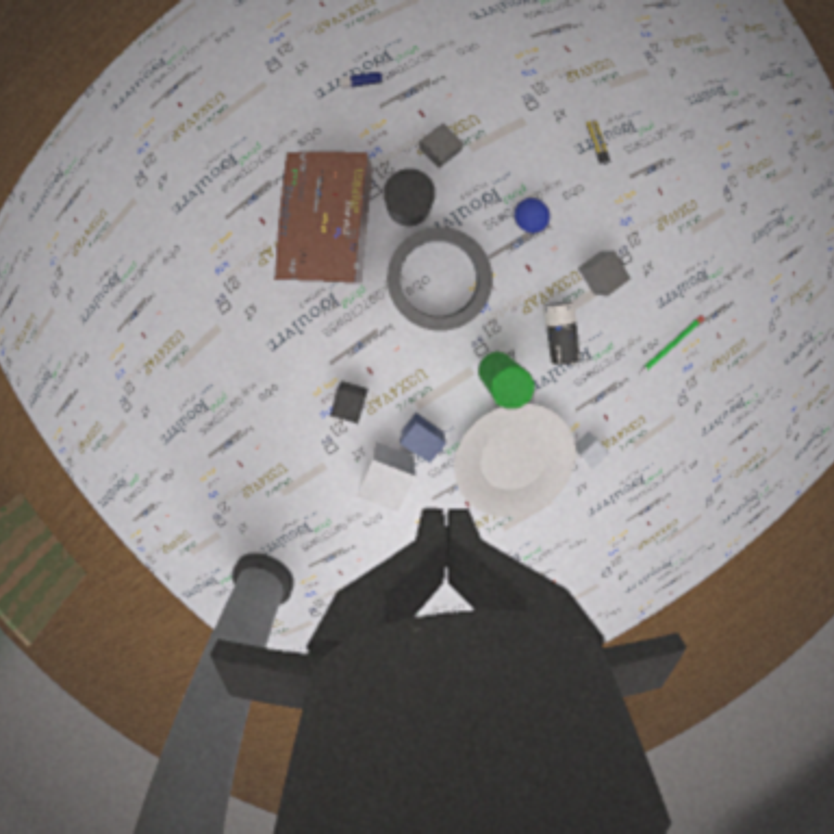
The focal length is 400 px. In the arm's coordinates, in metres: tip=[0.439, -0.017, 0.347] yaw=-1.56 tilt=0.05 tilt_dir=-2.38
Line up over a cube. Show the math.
Cube: at (348, 402)
Going straight down, the gripper lands at: (418, 356)
Error right in the picture ≈ -0.069 m
Error up in the picture ≈ -0.041 m
Picture right, in the arm's axes = (cos(yaw), sin(yaw)) = (cos(-1.56), sin(-1.56)) = (0.011, -1.000)
Picture up, in the arm's axes = (-sin(yaw), cos(yaw)) = (1.000, 0.011)
Move = error right · picture right + error up · picture up = -0.069 · (0.011, -1.000) + (-0.041) · (1.000, 0.011) = (-0.042, 0.069) m
Goal = tip + move = (0.439, -0.017) + (-0.042, 0.069) = (0.397, 0.052) m
Distance to move = √((-0.042)² + 0.069²) = 0.081 m
Already lined up (within 0.02 m)? 0.081 ≥ 0.02, so no
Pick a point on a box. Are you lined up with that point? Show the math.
Box: at (324, 216)
Going straight down, the gripper lands at: (418, 356)
Error right in the picture ≈ -0.084 m
Error up in the picture ≈ 0.137 m
Picture right, in the arm's axes = (cos(yaw), sin(yaw)) = (cos(-1.56), sin(-1.56)) = (0.011, -1.000)
Picture up, in the arm's axes = (-sin(yaw), cos(yaw)) = (1.000, 0.011)
Move = error right · picture right + error up · picture up = -0.084 · (0.011, -1.000) + 0.137 · (1.000, 0.011) = (0.136, 0.086) m
Goal = tip + move = (0.439, -0.017) + (0.136, 0.086) = (0.575, 0.069) m
Distance to move = √(0.136² + 0.086²) = 0.161 m
Lined up (within 0.02 m)? 0.161 ≥ 0.02, so no
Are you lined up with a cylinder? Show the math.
Cylinder: at (507, 381)
Going straight down, the gripper lands at: (418, 356)
Error right in the picture ≈ 0.077 m
Error up in the picture ≈ -0.006 m
Picture right, in the arm's axes = (cos(yaw), sin(yaw)) = (cos(-1.56), sin(-1.56)) = (0.011, -1.000)
Picture up, in the arm's axes = (-sin(yaw), cos(yaw)) = (1.000, 0.011)
Move = error right · picture right + error up · picture up = 0.077 · (0.011, -1.000) + (-0.006) · (1.000, 0.011) = (-0.005, -0.077) m
Goal = tip + move = (0.439, -0.017) + (-0.005, -0.077) = (0.434, -0.094) m
Distance to move = √((-0.005)² + (-0.077)²) = 0.077 m
Lined up (within 0.02 m)? 0.077 ≥ 0.02, so no
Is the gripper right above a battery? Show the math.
Battery: at (561, 333)
Going straight down, the gripper lands at: (418, 356)
Error right in the picture ≈ 0.140 m
Error up in the picture ≈ 0.033 m
Picture right, in the arm's axes = (cos(yaw), sin(yaw)) = (cos(-1.56), sin(-1.56)) = (0.011, -1.000)
Picture up, in the arm's axes = (-sin(yaw), cos(yaw)) = (1.000, 0.011)
Move = error right · picture right + error up · picture up = 0.140 · (0.011, -1.000) + 0.033 · (1.000, 0.011) = (0.035, -0.140) m
Goal = tip + move = (0.439, -0.017) + (0.035, -0.140) = (0.474, -0.157) m
Distance to move = √(0.035² + (-0.140)²) = 0.144 m
Lined up (within 0.02 m)? 0.144 ≥ 0.02, so no
